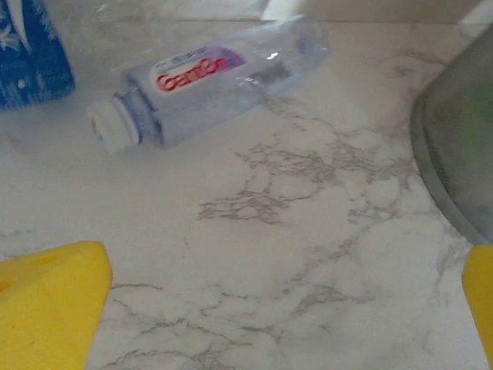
pointing at the blue label: required horizontal and vertical move
Answer: 14.1 cm to the left, then 1.7 cm up
Should the TCP slide left or right to align with the white cap?
Answer: Left
